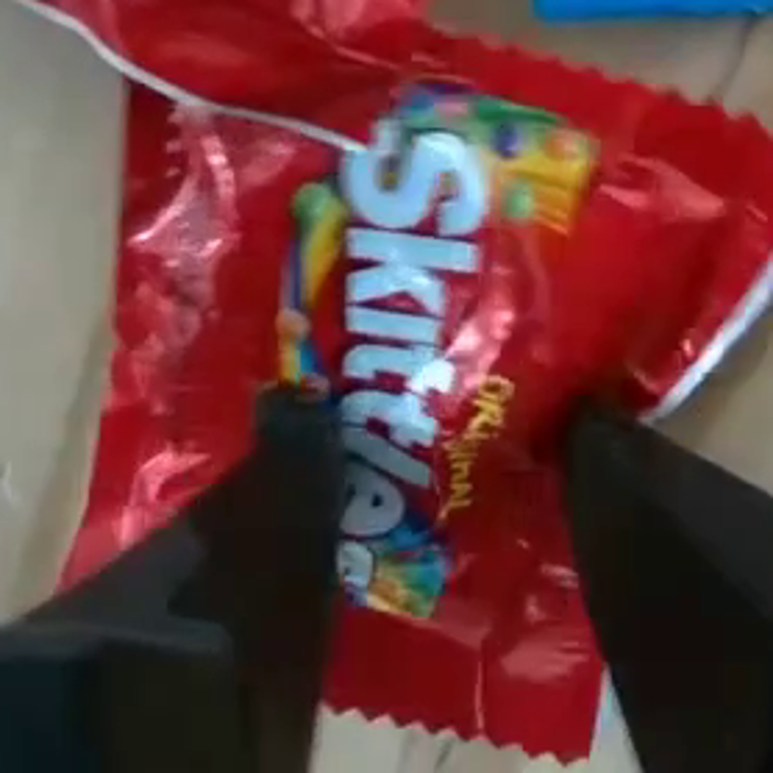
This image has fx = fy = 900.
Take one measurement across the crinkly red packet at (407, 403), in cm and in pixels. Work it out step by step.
Real size ≈ 7.2 cm
Opposite edges: (325, 696), (506, 51)
Apparent size = √((506 − 325)² + (696 − 51)²) = 670 px
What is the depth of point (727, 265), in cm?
8.7
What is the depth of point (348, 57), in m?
0.082
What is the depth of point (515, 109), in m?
0.083
